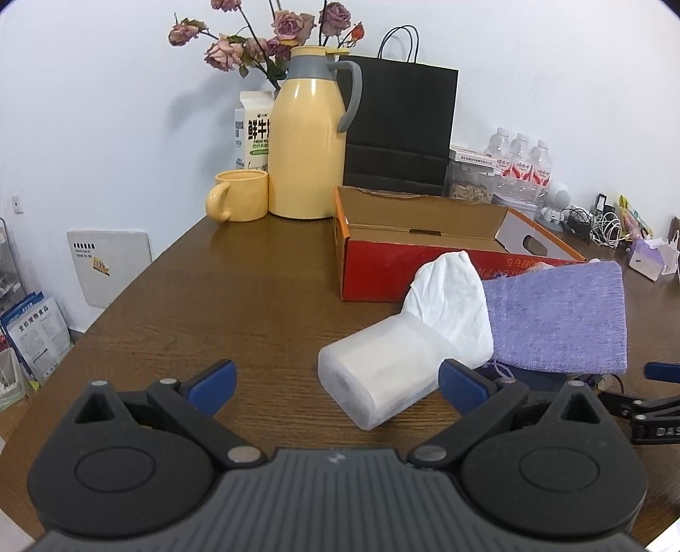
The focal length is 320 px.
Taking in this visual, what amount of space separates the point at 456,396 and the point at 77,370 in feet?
0.98

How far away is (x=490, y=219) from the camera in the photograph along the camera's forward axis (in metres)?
0.53

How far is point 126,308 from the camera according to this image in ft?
0.96

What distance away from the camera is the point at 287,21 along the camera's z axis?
40.7cm

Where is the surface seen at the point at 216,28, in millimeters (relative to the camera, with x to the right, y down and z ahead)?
(-311, -651, 568)

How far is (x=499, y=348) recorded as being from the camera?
0.22 metres

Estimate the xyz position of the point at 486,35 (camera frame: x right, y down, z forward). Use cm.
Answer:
(37.1, -62.3, 54.6)

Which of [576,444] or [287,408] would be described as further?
[287,408]

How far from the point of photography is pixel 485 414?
0.244 feet

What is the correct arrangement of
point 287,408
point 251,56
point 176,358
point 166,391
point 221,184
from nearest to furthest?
1. point 166,391
2. point 287,408
3. point 176,358
4. point 221,184
5. point 251,56

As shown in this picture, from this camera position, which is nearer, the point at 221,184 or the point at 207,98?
the point at 221,184

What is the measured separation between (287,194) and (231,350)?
1.129 ft

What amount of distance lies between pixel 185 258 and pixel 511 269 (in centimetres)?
41.7

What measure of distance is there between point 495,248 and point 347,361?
433mm

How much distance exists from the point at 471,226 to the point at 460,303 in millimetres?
345

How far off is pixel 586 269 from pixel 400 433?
8.20 inches

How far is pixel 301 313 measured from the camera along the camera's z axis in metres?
0.32

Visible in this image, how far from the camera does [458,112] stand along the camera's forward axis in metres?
0.66

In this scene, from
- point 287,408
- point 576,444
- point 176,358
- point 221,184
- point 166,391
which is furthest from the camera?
point 221,184

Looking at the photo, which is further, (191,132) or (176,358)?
(191,132)

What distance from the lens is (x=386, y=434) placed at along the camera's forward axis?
199mm

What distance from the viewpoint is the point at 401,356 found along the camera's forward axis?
0.699 ft

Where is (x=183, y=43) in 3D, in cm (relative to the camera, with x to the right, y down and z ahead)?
(-32.3, -50.1, 45.9)
